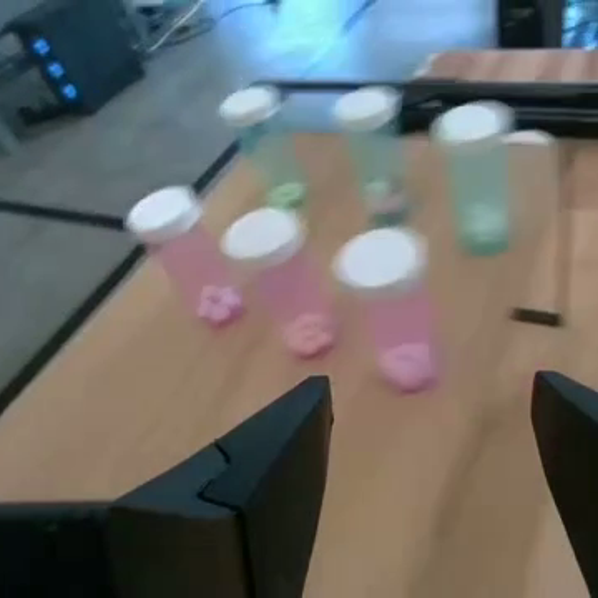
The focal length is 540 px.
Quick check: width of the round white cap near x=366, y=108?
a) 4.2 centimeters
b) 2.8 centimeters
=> b
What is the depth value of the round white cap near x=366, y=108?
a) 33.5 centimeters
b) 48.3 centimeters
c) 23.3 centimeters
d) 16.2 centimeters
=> c
